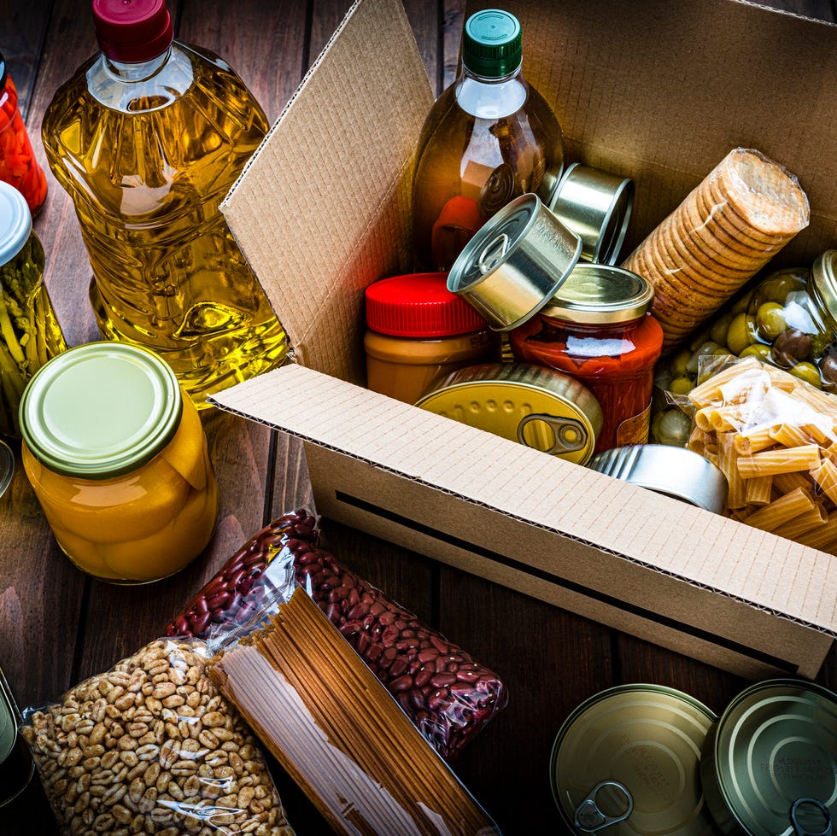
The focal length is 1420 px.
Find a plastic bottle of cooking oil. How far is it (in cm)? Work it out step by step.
Pixel: (482, 142)
Endpoints: (441, 270), (518, 21)
Apparent size = sqrt((518 - 441)^2 + (270 - 21)^2) = 261 px
True size: about 15.8 cm
Depth = focal length * true size / apparent size = 1420 * 15.8 / 261 = 86.0 cm
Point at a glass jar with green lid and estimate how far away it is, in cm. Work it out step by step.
Pixel: (119, 463)
Endpoints: (74, 348), (161, 577)
Apparent size = sqrt((161 - 74)^2 + (577 - 348)^2) = 245 px
True size: about 13.5 cm
Depth = focal length * true size / apparent size = 1420 * 13.5 / 245 = 78.2 cm
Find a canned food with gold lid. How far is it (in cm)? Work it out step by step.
Pixel: (522, 407)
Endpoints: (428, 392), (600, 426)
Apparent size = sqrt((600 - 428)^2 + (426 - 392)^2) = 175 px
True size: about 10.1 cm
Depth = focal length * true size / apparent size = 1420 * 10.1 / 175 = 82.0 cm
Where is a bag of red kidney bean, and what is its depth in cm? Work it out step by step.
Pixel: (363, 624)
Endpoints: (230, 558), (499, 711)
Apparent size = sqrt((499 - 230)^2 + (711 - 558)^2) = 309 px
True size: about 17.1 cm
Depth = focal length * true size / apparent size = 1420 * 17.1 / 309 = 78.6 cm
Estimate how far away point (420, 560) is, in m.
0.86
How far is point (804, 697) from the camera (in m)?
0.76
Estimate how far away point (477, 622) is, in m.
0.84
